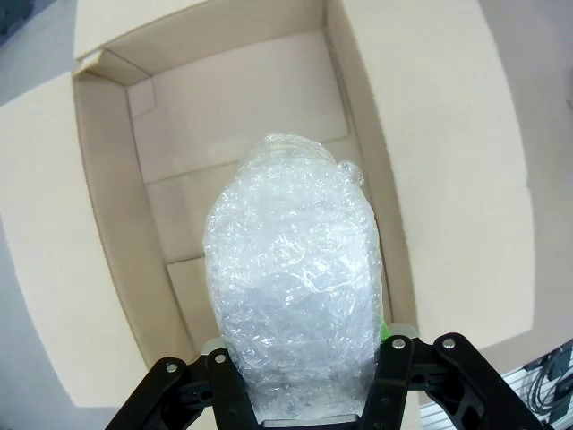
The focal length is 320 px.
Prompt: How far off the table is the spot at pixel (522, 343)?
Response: Roughly 0.000 meters.

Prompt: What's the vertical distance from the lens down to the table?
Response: Roughly 0.352 meters.

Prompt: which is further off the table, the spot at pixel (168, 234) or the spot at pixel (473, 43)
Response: The spot at pixel (473, 43).

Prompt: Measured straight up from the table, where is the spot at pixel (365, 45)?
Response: Roughly 0.112 meters.

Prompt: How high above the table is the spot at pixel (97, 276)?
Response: Roughly 0.121 meters.

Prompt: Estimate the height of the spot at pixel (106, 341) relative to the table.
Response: Roughly 0.125 meters.

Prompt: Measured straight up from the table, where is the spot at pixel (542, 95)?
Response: Roughly 0.000 meters.

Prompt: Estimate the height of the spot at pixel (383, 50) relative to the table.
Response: Roughly 0.112 meters.

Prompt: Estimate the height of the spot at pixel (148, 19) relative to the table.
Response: Roughly 0.113 meters.

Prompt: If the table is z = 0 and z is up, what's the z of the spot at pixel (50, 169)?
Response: Roughly 0.126 meters.

